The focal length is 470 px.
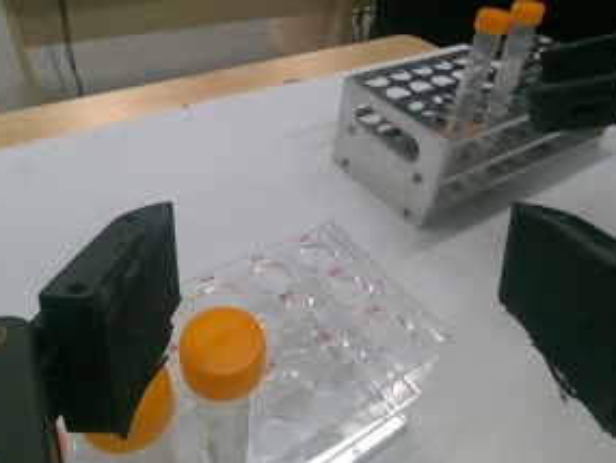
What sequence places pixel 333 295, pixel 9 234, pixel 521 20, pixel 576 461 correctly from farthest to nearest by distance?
pixel 521 20 > pixel 9 234 > pixel 576 461 > pixel 333 295

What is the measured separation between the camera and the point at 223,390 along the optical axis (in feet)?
0.360

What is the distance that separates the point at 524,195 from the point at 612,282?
33.0 centimetres

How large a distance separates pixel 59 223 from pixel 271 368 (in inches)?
8.50

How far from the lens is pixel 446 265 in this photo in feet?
1.027

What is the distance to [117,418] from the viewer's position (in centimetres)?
7.1

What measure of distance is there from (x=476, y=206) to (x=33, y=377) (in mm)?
350

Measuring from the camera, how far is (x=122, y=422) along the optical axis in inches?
2.84

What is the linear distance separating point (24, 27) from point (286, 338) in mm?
1518

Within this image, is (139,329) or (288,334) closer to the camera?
(139,329)

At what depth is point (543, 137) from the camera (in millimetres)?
366

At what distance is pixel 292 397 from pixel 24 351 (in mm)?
112

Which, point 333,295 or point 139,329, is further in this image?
point 333,295

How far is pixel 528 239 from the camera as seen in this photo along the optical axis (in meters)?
0.095

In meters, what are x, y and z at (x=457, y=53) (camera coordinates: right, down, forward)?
(0.125, -0.150, 0.396)

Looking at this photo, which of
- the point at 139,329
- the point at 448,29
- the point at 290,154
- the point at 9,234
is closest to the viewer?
the point at 139,329

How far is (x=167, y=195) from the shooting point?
0.340 m

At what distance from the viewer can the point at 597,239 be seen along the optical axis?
0.082m

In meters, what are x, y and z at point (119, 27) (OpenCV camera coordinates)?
(-0.583, -0.634, 1.419)

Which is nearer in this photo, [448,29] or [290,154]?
[290,154]

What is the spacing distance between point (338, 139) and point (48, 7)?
130.5cm

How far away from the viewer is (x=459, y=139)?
0.962ft

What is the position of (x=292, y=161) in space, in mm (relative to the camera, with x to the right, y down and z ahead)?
(-13, -58, 387)
